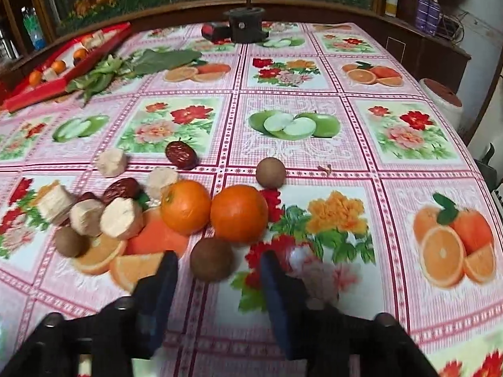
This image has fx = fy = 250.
I'm curious, is the small round brown fruit seen at [271, 171] wider than 2 inches? -> no
what's the camera-frame offset from the brown ball seen at [213, 256] to the small round brown fruit seen at [271, 171] (left/right, up/down, forward/back)? (in inches) Count right and up and forward as positive. -> 1.3, 1.6, 1.1
At a 2 inches opening, is the brown ball too wide for the gripper fingers? -> no
